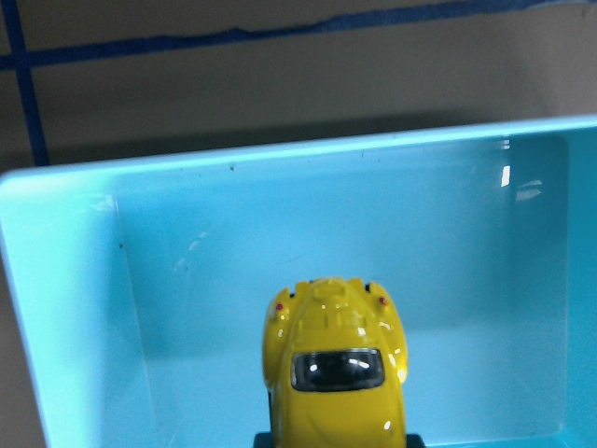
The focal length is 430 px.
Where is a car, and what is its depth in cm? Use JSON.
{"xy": [337, 354], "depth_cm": 12.9}
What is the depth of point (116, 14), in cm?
27.1
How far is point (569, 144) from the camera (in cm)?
27.8
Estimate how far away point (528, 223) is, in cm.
28.8
